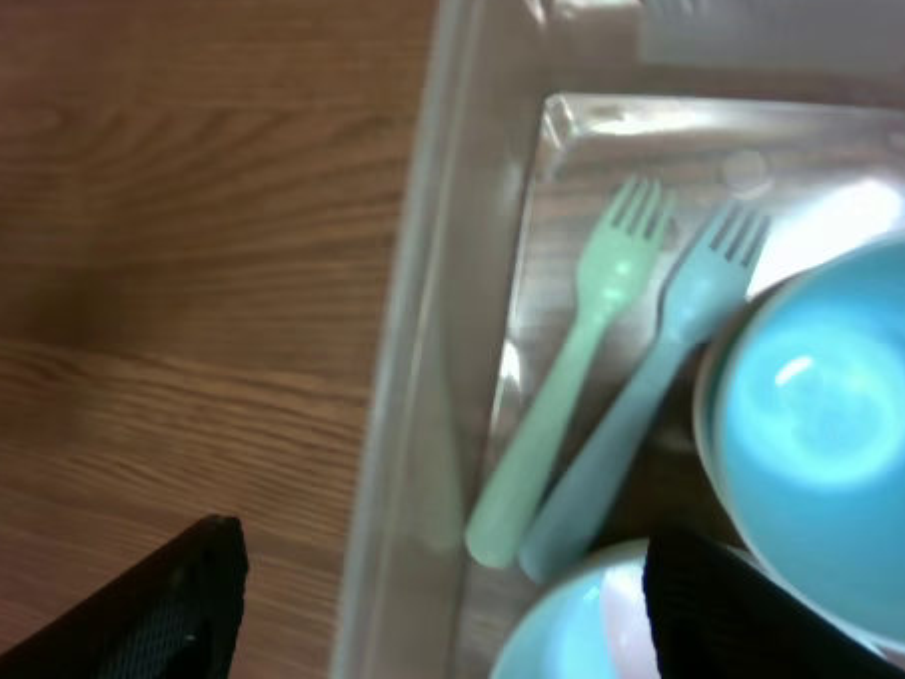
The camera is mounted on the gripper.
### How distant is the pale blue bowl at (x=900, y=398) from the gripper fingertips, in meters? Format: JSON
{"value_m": 0.152}

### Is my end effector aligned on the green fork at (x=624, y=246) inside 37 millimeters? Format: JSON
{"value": false}

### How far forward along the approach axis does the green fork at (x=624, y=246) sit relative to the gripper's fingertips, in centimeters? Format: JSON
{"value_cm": 16.7}

